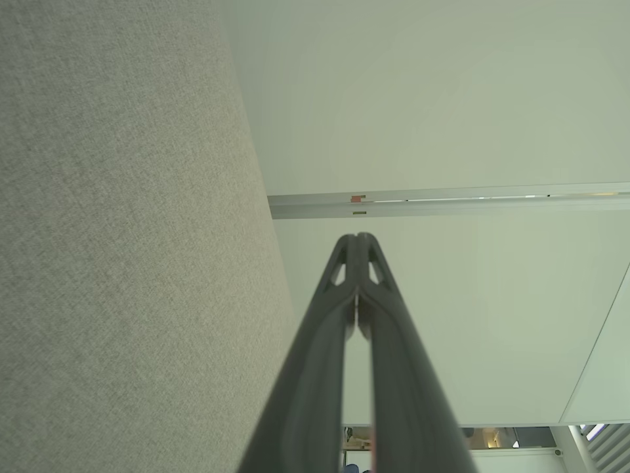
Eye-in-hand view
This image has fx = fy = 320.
Question: What is the true 3D distance from pixel (514, 239) to pixel (185, 454) in centimetres?
Answer: 65.9 centimeters.

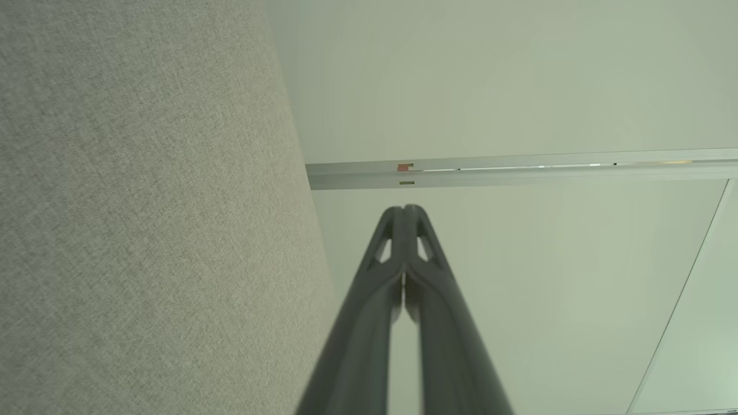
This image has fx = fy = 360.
Question: What is the true 3D distance from pixel (56, 32) to pixel (110, 134) in centimetres?
Answer: 4.8 centimeters.

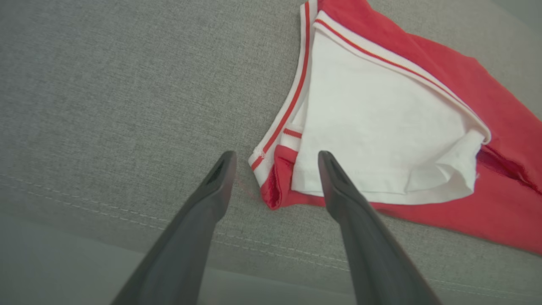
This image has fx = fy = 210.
Question: What is the true 3D distance from pixel (258, 70) to pixel (298, 83) in centimetres?
Answer: 3.4 centimeters.

